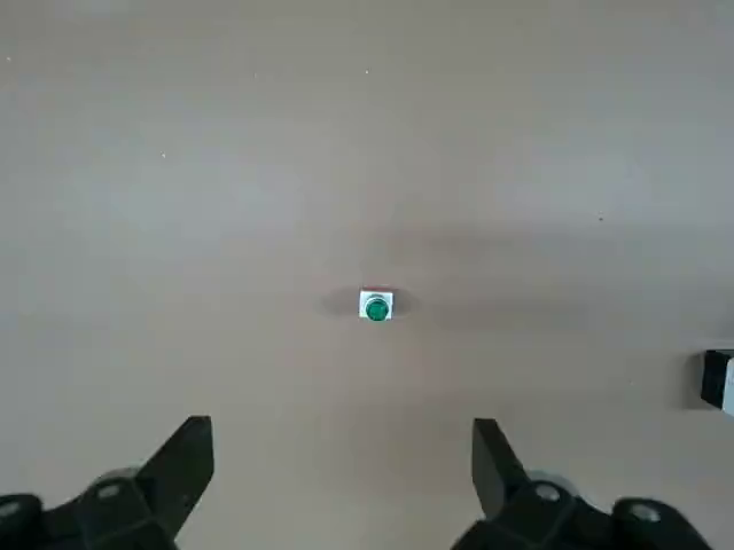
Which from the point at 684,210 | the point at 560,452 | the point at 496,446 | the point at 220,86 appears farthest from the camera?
the point at 560,452

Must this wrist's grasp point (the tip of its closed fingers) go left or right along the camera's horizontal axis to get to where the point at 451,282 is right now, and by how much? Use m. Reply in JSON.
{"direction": "right", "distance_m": 0.109}

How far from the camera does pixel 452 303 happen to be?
552mm

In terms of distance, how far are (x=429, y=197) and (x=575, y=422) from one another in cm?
35.0

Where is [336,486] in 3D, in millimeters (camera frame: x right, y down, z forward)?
(-43, 270, 583)

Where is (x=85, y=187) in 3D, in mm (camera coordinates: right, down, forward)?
(-334, -111, 520)

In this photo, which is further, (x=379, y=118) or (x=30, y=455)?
(x=30, y=455)

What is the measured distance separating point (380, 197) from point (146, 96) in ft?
0.961

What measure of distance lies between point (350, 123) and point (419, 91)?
0.088 meters

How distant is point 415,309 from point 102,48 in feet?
1.542

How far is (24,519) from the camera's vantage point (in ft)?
0.296

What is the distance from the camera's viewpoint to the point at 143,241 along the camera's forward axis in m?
0.530

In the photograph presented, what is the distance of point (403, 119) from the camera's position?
0.519 meters

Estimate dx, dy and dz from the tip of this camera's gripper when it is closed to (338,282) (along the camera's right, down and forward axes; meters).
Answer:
(-0.028, -0.049, 0.388)

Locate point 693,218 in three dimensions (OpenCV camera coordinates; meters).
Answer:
(0.401, -0.078, 0.546)

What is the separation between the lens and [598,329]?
563 mm

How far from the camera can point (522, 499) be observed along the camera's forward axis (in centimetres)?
9.5

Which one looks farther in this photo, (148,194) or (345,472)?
(345,472)

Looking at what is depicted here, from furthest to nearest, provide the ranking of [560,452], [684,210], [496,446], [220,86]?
[560,452] > [684,210] > [220,86] > [496,446]

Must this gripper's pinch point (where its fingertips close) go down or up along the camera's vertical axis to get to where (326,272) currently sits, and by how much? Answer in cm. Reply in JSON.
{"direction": "up", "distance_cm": 6.2}

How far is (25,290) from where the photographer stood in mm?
535

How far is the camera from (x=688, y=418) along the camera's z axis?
1.917ft

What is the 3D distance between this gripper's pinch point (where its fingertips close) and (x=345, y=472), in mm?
470

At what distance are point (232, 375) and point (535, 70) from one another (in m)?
0.517

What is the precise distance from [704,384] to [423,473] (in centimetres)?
38.6

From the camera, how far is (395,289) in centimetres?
54.7

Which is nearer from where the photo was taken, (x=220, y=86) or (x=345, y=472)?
(x=220, y=86)
